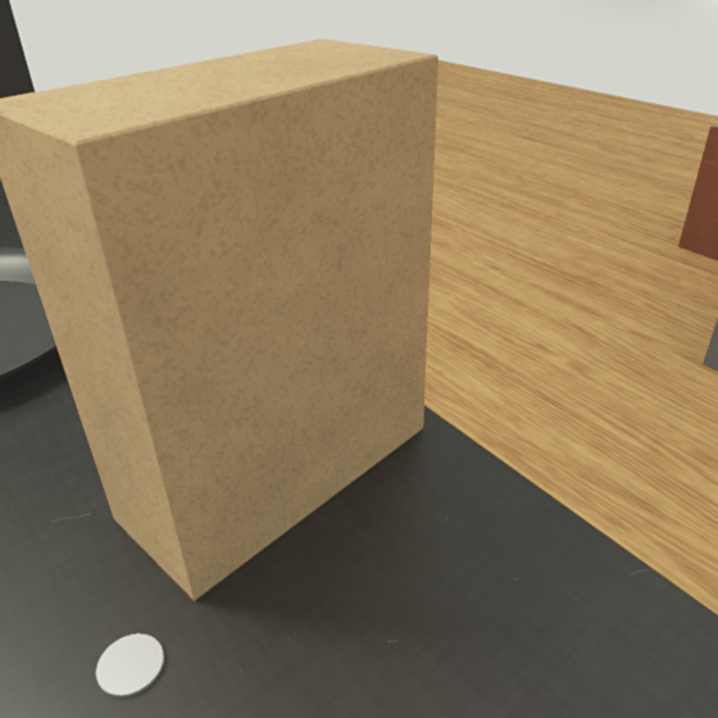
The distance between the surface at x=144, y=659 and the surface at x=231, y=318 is 13.2cm.
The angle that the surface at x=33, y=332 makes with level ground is 0°.
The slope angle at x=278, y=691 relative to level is 0°.
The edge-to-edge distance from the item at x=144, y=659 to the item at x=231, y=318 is 2.1cm.
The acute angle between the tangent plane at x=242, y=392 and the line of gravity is 0°.
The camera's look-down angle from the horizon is 34°.
